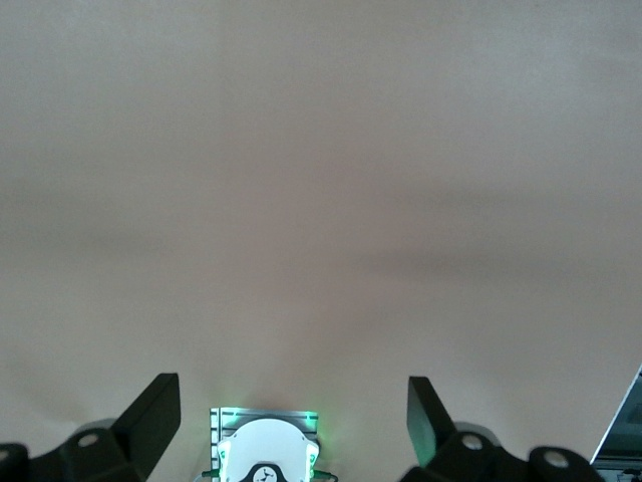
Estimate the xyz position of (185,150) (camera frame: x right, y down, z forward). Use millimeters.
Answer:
(-187, -125, 523)

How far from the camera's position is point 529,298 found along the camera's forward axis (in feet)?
2.093

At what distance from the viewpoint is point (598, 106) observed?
527 mm

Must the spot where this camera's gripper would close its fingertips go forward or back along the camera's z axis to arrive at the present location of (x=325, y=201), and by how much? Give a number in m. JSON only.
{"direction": "forward", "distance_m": 0.396}

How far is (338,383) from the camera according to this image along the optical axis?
685 mm

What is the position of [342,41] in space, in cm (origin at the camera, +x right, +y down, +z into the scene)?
(2.4, -25.1, 48.3)

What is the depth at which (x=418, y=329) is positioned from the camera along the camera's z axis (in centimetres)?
65.0

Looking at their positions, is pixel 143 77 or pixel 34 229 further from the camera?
pixel 34 229

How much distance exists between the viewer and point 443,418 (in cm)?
11.6

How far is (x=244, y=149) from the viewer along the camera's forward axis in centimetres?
52.6

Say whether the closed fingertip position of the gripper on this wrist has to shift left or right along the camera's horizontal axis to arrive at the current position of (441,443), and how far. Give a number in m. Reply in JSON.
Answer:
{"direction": "right", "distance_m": 0.045}

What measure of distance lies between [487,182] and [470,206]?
41 mm

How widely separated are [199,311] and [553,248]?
1.866 ft

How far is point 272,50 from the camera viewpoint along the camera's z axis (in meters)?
0.482

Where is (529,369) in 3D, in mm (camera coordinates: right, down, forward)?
(370, 228, 693)

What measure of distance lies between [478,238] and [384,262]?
0.487ft

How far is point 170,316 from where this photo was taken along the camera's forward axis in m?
0.620

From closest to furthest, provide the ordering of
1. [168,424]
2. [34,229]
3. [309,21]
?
[168,424] < [309,21] < [34,229]

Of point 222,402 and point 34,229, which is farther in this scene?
point 222,402

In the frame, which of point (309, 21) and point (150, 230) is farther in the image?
point (150, 230)

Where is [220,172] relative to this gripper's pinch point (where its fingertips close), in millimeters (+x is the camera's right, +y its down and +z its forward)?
(-132, -157, 373)

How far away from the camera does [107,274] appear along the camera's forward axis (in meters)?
0.587

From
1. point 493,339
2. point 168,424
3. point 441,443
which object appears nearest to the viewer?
point 441,443

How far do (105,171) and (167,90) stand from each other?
5.59 inches

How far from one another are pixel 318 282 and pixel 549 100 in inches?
16.27

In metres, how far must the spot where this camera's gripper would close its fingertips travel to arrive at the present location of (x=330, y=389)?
0.563

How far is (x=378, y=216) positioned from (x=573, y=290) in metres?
0.358
